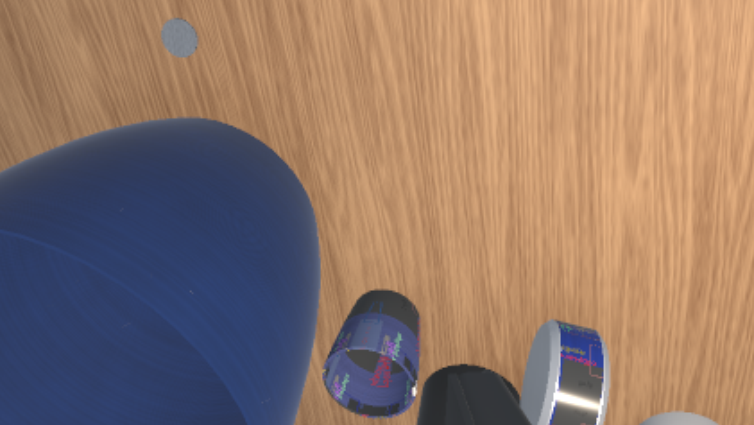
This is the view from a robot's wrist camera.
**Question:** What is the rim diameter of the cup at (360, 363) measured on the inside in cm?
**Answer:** About 6.0 cm.

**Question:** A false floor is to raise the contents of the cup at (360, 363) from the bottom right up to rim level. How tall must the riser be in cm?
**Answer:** About 6.7 cm.

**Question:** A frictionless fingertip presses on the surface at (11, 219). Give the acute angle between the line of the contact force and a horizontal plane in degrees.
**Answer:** About 0 deg.

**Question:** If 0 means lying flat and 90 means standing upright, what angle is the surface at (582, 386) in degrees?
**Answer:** About 49 deg.

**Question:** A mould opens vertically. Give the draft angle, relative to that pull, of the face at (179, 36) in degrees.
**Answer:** About 90 deg.

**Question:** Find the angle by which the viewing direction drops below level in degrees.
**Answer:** About 58 deg.

